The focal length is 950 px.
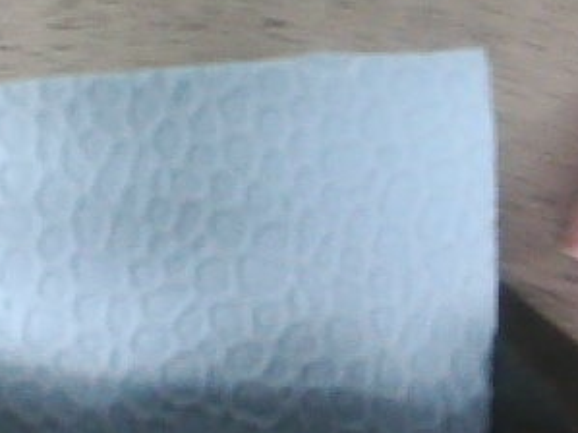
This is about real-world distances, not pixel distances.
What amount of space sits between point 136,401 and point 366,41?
0.160 metres

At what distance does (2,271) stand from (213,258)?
0.80 inches

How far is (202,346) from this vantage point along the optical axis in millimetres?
94

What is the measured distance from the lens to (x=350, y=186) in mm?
94

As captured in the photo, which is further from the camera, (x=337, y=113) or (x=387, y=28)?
(x=387, y=28)

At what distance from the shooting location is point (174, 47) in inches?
9.14

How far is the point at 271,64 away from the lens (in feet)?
0.299

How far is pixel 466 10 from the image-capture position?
0.240m

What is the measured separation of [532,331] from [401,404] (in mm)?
16

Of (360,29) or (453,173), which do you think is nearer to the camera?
(453,173)

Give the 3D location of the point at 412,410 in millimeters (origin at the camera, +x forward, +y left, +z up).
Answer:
(98, -12, -19)

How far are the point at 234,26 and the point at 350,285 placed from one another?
0.493ft

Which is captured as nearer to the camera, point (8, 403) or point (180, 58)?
point (8, 403)

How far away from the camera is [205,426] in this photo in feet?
0.310

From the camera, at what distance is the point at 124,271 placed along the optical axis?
0.092 m

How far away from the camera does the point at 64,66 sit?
9.01 inches

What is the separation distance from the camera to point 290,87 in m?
0.092

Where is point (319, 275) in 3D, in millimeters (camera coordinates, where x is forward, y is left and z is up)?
(95, -3, -6)

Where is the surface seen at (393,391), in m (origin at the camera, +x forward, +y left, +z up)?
(0.097, -0.010, -0.017)

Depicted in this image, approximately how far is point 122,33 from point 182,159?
0.149 metres

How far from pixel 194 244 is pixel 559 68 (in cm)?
17.1
